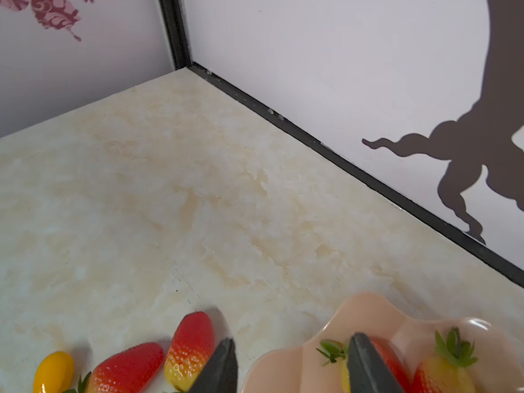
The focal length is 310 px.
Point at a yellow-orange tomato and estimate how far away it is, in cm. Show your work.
Location: (53, 375)
Endpoints: (34, 379), (69, 386)
Apparent span = √((69 − 34)² + (386 − 379)²) = 36 px
True span ≈ 2.7 cm
Distance from the camera = focal length × true span ÷ apparent span = 310 × 2.7 ÷ 36 = 23.2 cm
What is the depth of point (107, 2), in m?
0.559
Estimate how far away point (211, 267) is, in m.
0.339
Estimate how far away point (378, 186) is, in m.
0.457
